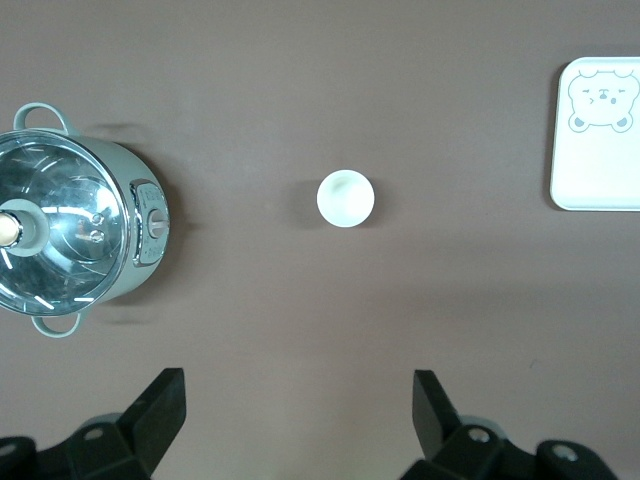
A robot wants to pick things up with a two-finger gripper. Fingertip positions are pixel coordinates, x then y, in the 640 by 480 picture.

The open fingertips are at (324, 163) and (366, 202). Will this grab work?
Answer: No

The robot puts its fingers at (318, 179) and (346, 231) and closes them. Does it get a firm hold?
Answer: Yes

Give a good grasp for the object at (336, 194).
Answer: [[328, 225], [361, 170]]

